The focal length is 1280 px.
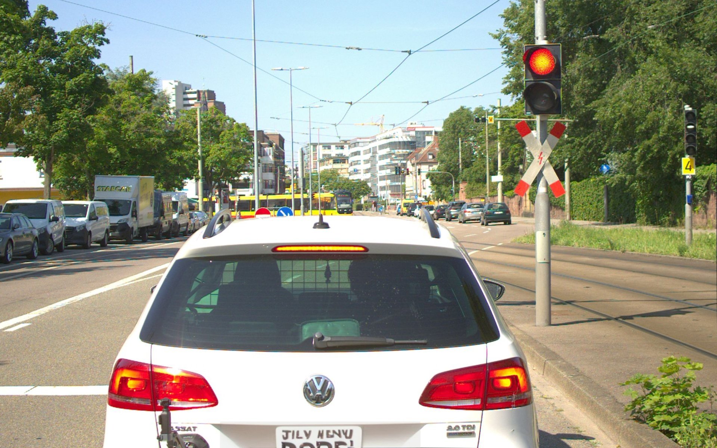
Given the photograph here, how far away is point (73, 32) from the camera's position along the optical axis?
5661cm

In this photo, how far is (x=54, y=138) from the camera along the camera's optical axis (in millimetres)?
55564

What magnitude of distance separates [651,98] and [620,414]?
45.6 m

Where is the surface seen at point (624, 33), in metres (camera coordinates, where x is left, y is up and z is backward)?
(-11.36, 7.85, -54.18)

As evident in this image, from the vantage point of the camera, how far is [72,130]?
5364 centimetres

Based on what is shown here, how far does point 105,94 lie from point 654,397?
50082mm

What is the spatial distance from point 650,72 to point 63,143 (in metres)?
25.0

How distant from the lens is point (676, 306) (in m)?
16.3

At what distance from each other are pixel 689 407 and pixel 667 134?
4519cm

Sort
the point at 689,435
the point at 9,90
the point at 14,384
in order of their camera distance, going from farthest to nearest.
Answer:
the point at 9,90, the point at 14,384, the point at 689,435

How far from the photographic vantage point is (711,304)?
16506 mm

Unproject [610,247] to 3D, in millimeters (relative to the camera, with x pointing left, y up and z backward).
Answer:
(-6876, -762, -34570)

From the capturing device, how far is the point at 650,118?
174 feet

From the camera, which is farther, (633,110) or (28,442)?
(633,110)

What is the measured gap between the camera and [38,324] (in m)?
16.2

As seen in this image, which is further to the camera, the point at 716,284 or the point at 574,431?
the point at 716,284

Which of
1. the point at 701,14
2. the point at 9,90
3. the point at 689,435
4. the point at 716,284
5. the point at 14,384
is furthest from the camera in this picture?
the point at 701,14

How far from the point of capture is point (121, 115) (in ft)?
208

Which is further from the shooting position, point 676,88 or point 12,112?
point 676,88

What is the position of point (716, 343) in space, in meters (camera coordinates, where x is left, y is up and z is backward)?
(-3.39, -1.16, -12.05)

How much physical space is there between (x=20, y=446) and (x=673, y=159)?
156 ft

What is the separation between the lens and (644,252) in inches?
1258

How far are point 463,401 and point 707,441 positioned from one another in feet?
8.47
